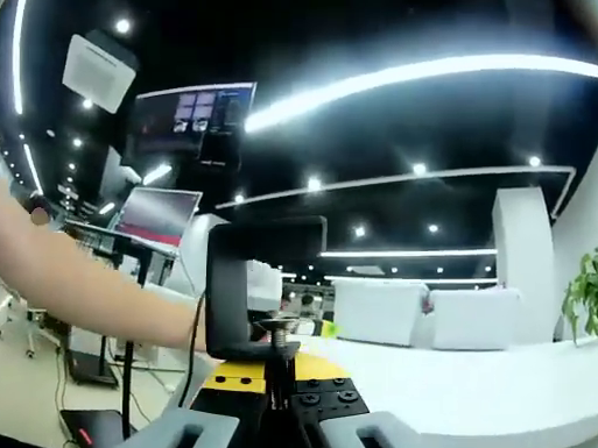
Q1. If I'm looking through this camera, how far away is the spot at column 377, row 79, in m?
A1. 1.704 m

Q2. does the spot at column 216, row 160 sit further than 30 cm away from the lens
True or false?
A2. True

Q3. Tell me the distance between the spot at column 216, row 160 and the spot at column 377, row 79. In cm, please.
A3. 160.3 cm

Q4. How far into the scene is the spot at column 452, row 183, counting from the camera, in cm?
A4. 319.8 cm

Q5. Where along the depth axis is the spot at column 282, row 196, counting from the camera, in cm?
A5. 442.7 cm

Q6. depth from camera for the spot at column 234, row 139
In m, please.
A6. 0.821 m

